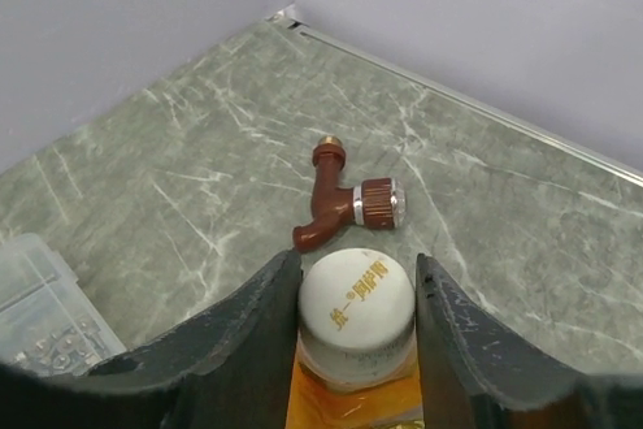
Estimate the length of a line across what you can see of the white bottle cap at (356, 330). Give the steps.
Physical span ≈ 3.4 cm
Edges: (356, 248), (356, 388)
Span in pixels = 388 - 248 = 140 px
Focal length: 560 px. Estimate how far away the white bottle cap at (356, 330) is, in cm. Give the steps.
Depth = focal length * physical span / span in pixels = 560 * 3.4 / 140 = 13.6 cm
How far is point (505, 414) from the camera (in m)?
0.049
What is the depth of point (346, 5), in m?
0.617
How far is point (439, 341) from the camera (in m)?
0.095
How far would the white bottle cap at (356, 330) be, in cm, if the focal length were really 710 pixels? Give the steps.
Depth = focal length * physical span / span in pixels = 710 * 3.4 / 140 = 17.2 cm
